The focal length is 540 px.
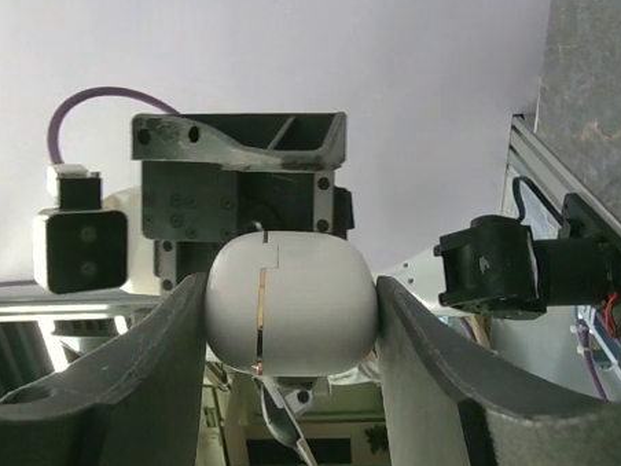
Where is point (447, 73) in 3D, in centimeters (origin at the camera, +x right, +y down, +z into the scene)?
(18.5, -21.6, 71.8)

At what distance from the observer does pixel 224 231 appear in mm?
257

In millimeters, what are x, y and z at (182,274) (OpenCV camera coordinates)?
(-64, 20, 268)

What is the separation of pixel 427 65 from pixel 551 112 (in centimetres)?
17.7

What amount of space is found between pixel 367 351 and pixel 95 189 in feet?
0.661

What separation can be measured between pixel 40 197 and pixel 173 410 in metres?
0.840

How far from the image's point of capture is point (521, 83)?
2.365ft

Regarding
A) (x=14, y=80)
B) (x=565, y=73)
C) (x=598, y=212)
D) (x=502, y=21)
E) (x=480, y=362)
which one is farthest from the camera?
(x=14, y=80)

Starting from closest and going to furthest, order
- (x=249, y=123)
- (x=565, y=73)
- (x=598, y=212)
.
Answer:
1. (x=249, y=123)
2. (x=598, y=212)
3. (x=565, y=73)

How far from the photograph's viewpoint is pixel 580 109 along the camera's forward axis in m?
0.545

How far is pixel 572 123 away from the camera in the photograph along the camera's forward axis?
1.855ft

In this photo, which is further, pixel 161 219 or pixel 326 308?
pixel 161 219

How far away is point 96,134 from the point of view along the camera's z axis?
77.1cm

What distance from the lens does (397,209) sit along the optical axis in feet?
2.711

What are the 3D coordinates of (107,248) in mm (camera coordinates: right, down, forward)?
(-106, 8, 279)

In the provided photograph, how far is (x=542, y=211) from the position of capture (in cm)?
64.1

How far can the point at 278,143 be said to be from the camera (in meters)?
0.222

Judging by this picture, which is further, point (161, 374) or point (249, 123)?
point (249, 123)

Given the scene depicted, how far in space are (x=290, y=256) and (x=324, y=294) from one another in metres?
0.014

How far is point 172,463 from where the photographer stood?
0.090 m

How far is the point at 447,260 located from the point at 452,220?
0.355 metres

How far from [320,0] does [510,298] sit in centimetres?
44.4
